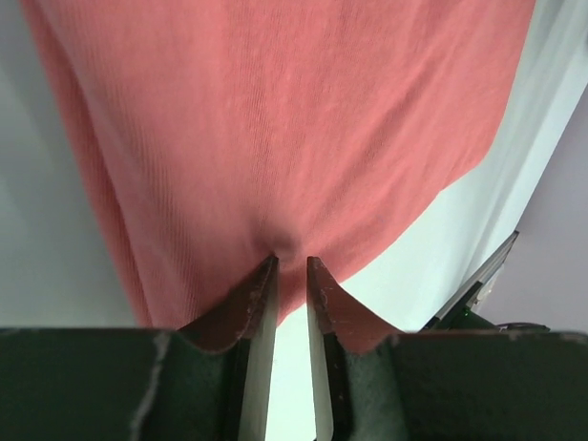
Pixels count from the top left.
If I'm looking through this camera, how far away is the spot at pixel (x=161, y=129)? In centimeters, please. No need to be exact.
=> The depth is 8 cm.
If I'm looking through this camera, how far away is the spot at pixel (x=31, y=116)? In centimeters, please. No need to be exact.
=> The depth is 7 cm.
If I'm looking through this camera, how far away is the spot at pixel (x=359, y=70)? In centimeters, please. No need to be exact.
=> The depth is 12 cm.
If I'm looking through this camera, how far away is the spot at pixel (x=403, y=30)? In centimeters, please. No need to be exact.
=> The depth is 13 cm.
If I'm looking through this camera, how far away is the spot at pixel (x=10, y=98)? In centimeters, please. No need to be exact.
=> The depth is 7 cm.
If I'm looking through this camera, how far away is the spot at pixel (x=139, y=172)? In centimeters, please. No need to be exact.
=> The depth is 8 cm.
